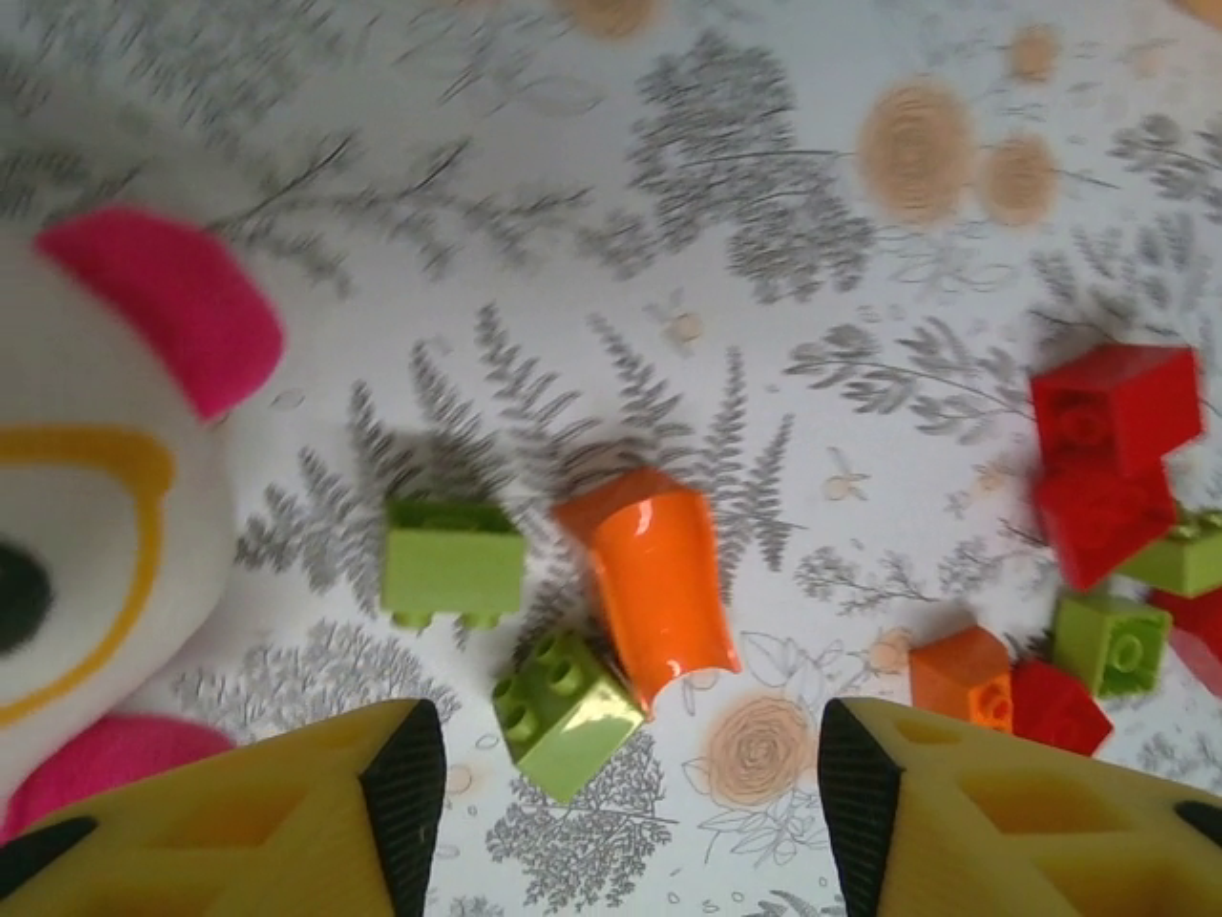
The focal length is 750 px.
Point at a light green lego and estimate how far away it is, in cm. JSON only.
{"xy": [455, 554], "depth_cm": 16.8}
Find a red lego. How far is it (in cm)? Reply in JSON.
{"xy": [1121, 405], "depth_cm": 22.9}
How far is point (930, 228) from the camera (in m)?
0.23
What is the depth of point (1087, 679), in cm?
26.2
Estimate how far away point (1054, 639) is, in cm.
27.7
